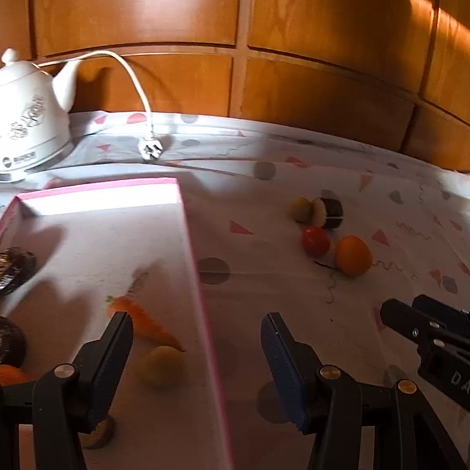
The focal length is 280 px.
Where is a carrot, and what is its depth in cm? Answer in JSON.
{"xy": [146, 327], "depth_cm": 17.5}
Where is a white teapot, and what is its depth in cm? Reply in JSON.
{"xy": [23, 104], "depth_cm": 29.2}
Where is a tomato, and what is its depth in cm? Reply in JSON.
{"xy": [314, 239], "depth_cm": 25.2}
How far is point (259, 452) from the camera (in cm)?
12.9
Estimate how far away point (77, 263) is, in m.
0.23
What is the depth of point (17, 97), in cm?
28.4
